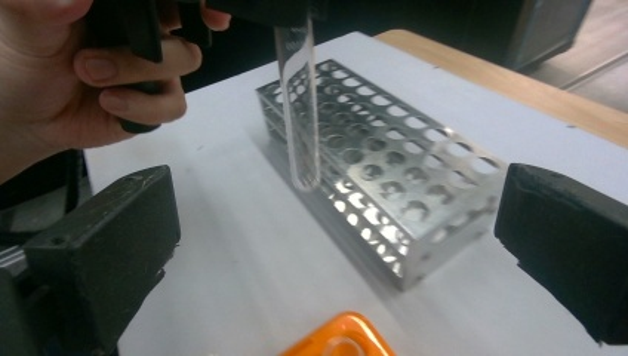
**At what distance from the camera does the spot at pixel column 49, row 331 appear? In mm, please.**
55 mm

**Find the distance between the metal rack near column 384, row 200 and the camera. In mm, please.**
225 mm

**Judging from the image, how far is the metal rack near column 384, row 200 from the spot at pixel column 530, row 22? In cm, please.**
154.6 cm

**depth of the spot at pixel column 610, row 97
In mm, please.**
1480 mm

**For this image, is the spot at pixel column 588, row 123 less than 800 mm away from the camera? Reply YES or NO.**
YES

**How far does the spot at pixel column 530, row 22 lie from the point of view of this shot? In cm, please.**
133.0 cm

